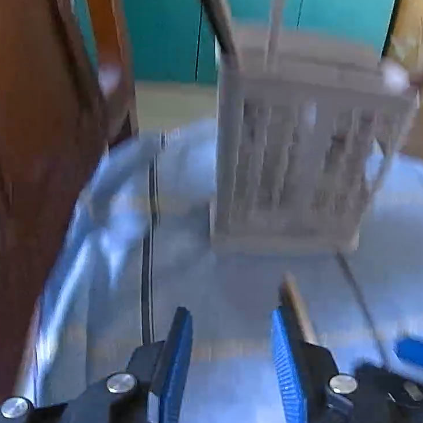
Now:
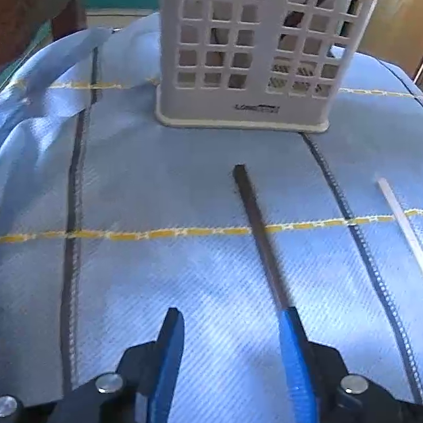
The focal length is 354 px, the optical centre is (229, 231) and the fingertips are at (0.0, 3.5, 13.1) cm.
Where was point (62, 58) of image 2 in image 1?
[119, 171]
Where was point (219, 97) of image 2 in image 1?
[267, 227]
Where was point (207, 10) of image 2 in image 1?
[259, 157]
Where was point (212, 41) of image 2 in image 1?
[262, 182]
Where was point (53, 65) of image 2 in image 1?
[112, 179]
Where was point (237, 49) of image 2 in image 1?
[284, 187]
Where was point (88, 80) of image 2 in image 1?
[147, 200]
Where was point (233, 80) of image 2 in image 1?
[279, 213]
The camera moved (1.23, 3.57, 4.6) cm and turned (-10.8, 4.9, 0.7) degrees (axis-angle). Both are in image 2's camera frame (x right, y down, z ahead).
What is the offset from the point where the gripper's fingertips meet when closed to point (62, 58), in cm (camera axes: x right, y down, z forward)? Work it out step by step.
Match in image 1: (119, 171)
Lens distortion: too large to triangulate
Depth by eye ≈ 25.4 cm
Right of the camera ≈ -14.4 cm
Down from the camera ≈ -14.9 cm
From the fingertips = (right, down, depth) - fingertips = (-14.4, -14.9, 25.4) - (0.0, 3.5, 13.1) = (-14.4, -18.4, 12.3) cm
Between the fingers? no
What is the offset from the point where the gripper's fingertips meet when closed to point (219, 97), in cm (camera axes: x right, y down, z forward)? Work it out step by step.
Match in image 1: (267, 227)
Lens distortion: too large to triangulate
Depth by eye ≈ 23.2 cm
Right of the camera ≈ -0.7 cm
Down from the camera ≈ -9.2 cm
From the fingertips = (right, down, depth) - fingertips = (-0.7, -9.2, 23.2) - (0.0, 3.5, 13.1) = (-0.7, -12.7, 10.1) cm
Between the fingers? no
